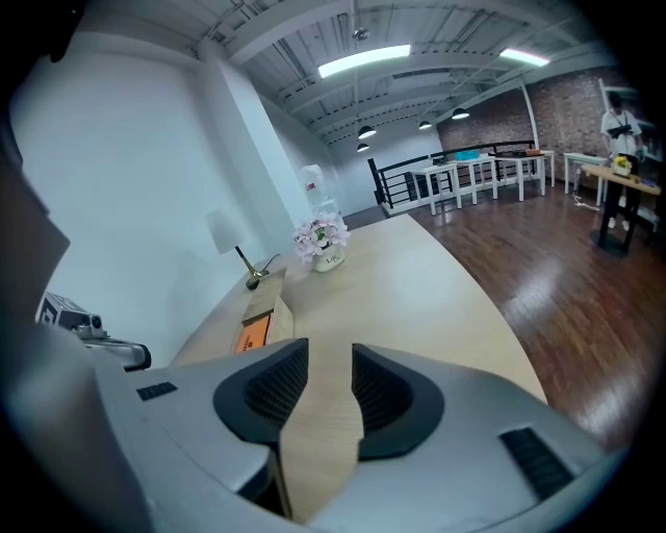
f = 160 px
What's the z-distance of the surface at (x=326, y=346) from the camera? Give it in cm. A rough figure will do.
Roughly 30 cm
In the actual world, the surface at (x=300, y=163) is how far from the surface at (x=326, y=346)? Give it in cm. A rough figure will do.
Roughly 346 cm
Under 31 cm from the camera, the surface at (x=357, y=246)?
No
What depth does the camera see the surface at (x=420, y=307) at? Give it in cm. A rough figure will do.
Roughly 28 cm
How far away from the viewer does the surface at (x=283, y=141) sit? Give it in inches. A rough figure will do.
Roughly 96 in
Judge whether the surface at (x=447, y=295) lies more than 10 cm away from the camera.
Yes
